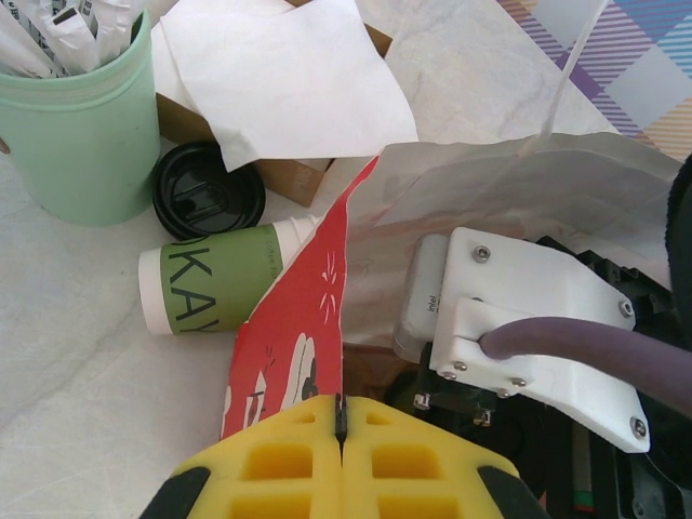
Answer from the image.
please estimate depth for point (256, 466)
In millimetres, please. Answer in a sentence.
The distance between the camera and point (256, 466) comes out to 71 millimeters.
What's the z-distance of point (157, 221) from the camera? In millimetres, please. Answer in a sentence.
From the viewpoint of this photo, point (157, 221) is 359 millimeters away.
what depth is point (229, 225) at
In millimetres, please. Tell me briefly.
The image puts point (229, 225) at a depth of 359 millimeters.
